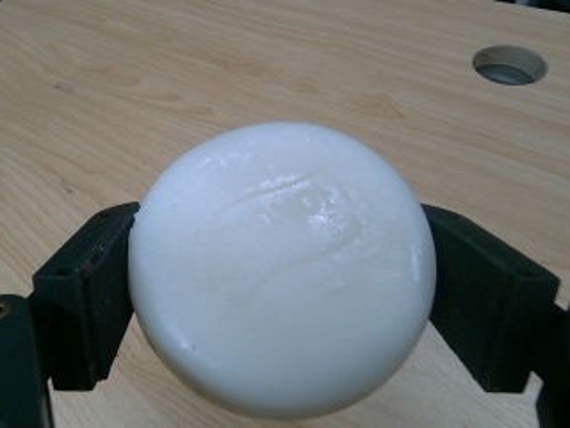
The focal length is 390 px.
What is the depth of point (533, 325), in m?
0.069
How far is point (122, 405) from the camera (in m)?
0.189
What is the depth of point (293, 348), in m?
0.072
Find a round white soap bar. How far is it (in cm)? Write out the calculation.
Location: (282, 263)
Edges: (129, 271), (433, 271)
Apparent size = 433 − 129 = 304 px
Actual size ≈ 6.4 cm
Depth = focal length × actual size ÷ apparent size = 390 × 6.4 ÷ 304 = 8.2 cm
